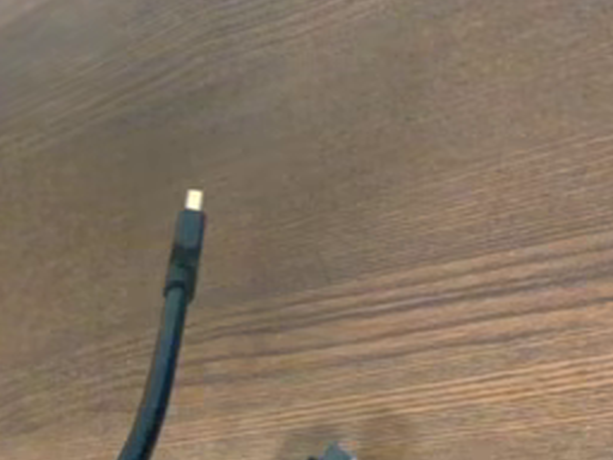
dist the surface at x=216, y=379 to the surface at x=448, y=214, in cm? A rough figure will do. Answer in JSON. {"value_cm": 14}
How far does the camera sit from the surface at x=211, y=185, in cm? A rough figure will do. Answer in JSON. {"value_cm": 41}
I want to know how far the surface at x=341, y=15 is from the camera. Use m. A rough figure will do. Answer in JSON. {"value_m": 0.39}
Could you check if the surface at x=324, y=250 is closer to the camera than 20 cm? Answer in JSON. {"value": false}
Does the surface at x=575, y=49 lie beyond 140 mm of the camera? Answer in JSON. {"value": true}
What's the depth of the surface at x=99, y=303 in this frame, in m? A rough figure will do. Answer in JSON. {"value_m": 0.43}
